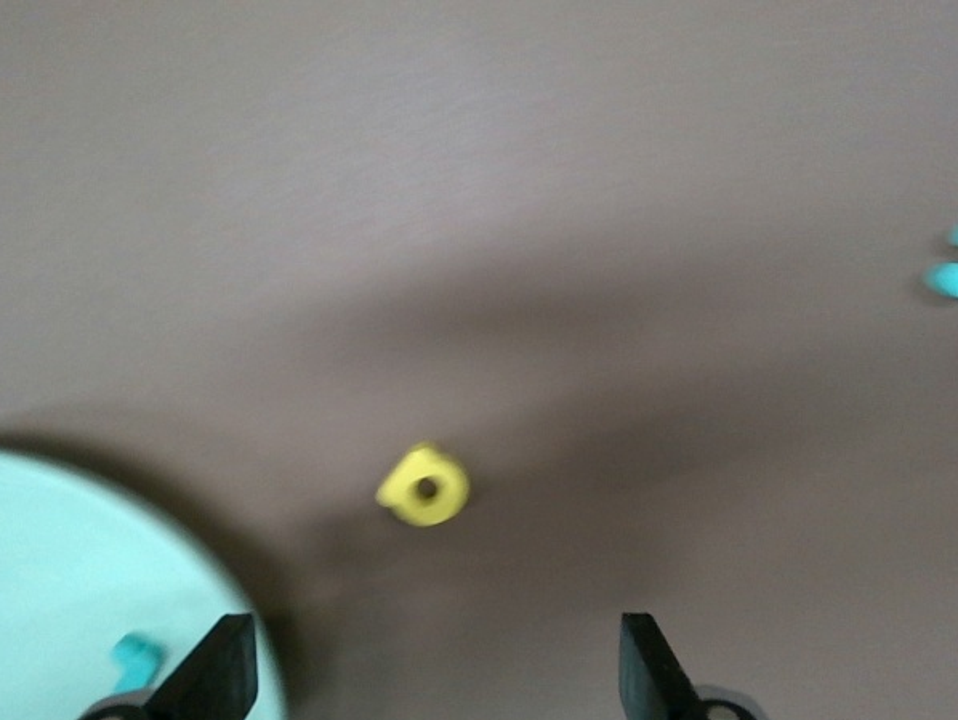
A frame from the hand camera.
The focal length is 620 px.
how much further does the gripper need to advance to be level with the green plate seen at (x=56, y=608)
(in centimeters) 5.4 centimeters
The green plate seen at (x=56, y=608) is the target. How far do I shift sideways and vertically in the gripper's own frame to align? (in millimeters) 141 millimeters left; 20 millimeters down
